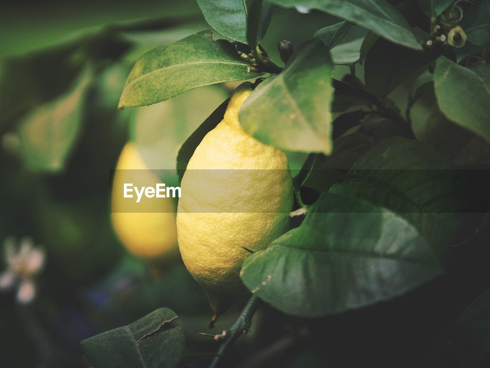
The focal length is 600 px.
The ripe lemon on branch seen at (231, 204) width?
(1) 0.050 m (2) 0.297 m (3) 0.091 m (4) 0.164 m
(1) 0.050 m

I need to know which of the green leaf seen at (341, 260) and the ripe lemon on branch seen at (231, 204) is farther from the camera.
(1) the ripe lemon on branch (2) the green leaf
(1) the ripe lemon on branch

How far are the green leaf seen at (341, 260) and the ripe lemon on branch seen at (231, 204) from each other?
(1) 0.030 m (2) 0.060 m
(2) 0.060 m

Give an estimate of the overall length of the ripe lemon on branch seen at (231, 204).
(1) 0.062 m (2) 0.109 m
(2) 0.109 m

